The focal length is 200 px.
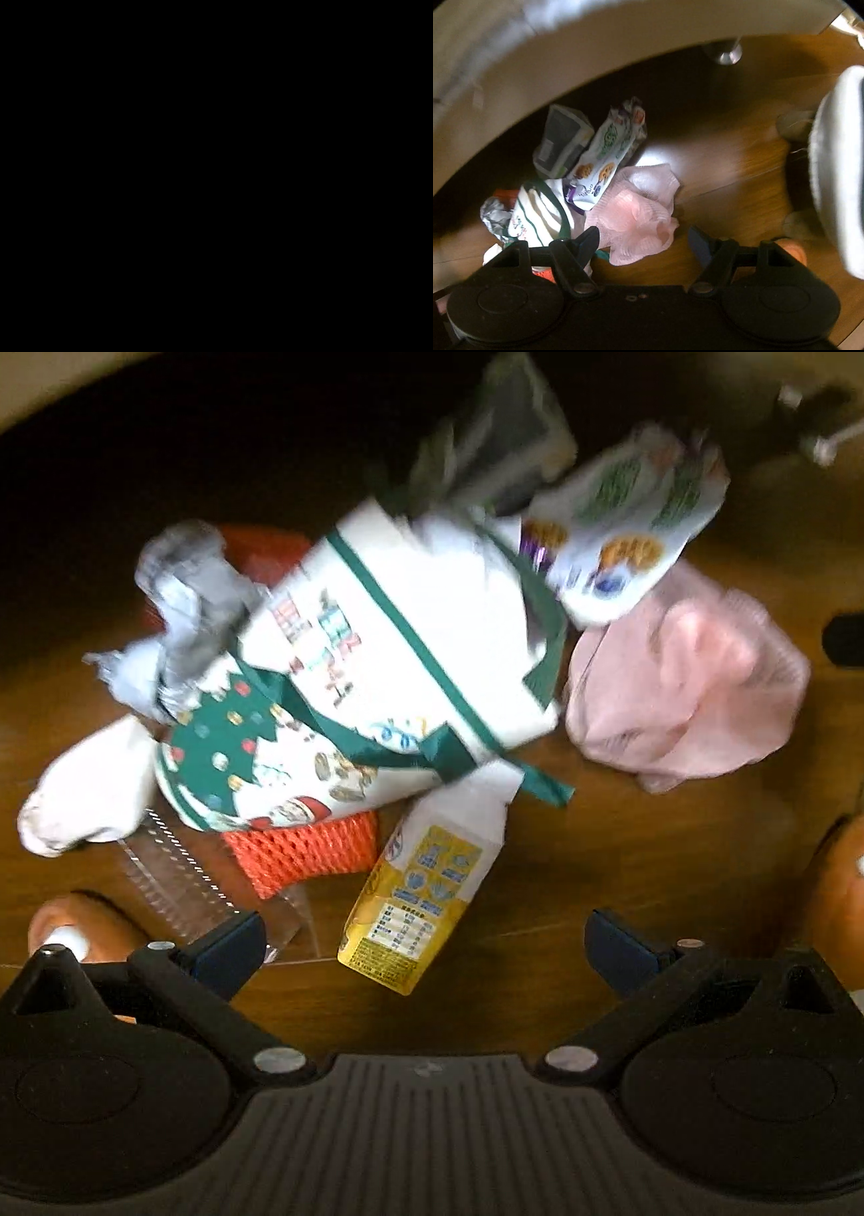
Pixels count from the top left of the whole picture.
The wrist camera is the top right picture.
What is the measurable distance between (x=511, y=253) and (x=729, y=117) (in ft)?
1.134

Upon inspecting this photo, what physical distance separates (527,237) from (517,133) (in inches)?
9.07

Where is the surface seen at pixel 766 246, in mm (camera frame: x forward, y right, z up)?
(79, 57, -30)

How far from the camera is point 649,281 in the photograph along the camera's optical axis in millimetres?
344

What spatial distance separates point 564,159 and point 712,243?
0.892ft

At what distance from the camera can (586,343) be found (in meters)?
0.034

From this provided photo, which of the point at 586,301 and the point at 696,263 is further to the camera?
the point at 696,263

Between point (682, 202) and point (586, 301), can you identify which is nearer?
point (586, 301)

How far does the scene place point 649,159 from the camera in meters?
0.331

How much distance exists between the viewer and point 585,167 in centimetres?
29.8

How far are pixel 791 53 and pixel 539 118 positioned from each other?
56.0cm

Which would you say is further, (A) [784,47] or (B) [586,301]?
(A) [784,47]

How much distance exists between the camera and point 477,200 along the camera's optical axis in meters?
0.391

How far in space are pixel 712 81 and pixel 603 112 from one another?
0.202 m

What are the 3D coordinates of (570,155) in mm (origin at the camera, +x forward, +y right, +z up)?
(306, -120, 45)

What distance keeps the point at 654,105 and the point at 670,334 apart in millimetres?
333

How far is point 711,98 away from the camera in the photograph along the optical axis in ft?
1.022

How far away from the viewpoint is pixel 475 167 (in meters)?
0.386

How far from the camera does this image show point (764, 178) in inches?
12.06

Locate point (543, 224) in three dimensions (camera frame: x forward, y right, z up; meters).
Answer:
(0.271, -0.153, -0.061)

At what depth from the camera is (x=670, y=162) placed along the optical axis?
327 mm
